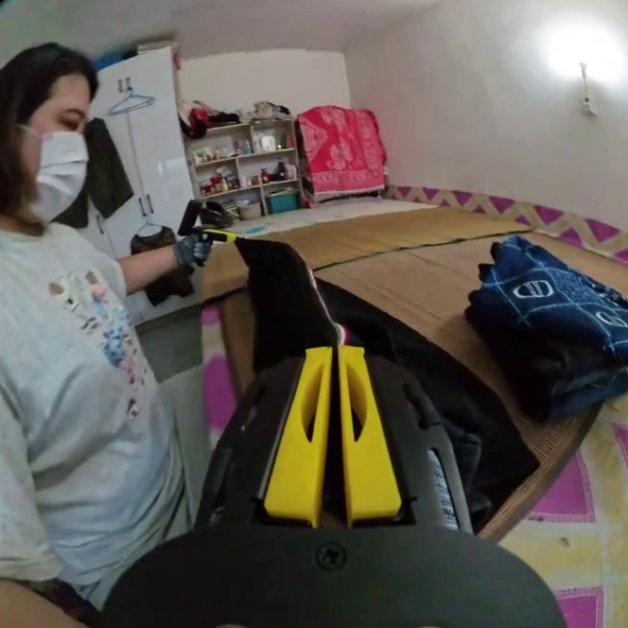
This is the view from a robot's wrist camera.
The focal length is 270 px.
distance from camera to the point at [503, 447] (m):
0.29
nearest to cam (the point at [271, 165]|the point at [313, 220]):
point at [313, 220]
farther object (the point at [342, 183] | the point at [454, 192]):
point at [342, 183]
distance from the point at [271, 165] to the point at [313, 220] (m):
1.50
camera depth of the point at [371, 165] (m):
3.00
